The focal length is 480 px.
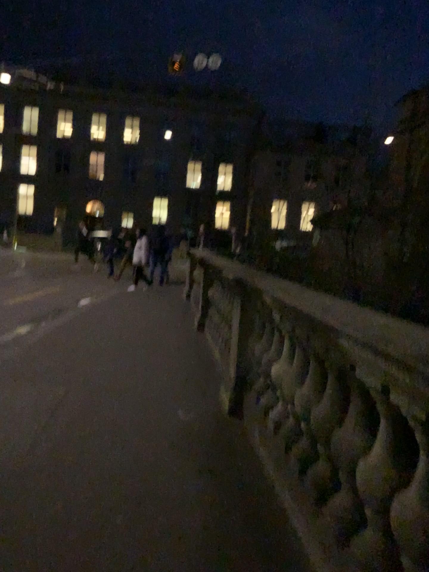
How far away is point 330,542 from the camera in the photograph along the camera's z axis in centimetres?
184

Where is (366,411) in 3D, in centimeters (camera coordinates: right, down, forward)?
(56, 48, 175)

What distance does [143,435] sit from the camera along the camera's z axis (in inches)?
131

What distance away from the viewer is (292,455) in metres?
2.48

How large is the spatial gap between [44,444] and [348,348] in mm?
2382

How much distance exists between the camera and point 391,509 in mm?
1376

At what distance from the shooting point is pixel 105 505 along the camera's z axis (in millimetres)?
2424

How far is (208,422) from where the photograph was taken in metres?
3.63

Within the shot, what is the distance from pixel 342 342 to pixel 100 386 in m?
3.25

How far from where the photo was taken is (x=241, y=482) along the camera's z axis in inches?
107

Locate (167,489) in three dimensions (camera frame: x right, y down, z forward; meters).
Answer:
(-0.25, 1.14, 2.60)

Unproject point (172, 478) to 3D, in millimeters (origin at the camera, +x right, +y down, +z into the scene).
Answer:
(-237, 1130, 2732)

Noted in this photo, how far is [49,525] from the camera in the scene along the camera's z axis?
2.24m

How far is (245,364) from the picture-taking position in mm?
3604

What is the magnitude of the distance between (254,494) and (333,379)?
3.06 ft

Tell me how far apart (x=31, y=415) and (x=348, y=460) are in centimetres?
262
